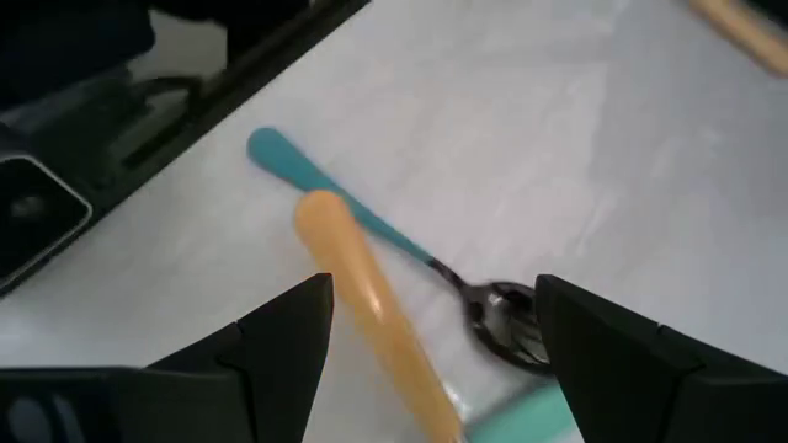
Estimate depth: the orange-handled spoon @ (363,295). Measure in m. Digits only.
0.145

Gripper needs to go left or right to reach the orange-handled spoon @ (363,295)?
left

in the cam frame, jaws up or down toward the orange-handled spoon @ (363,295)
down

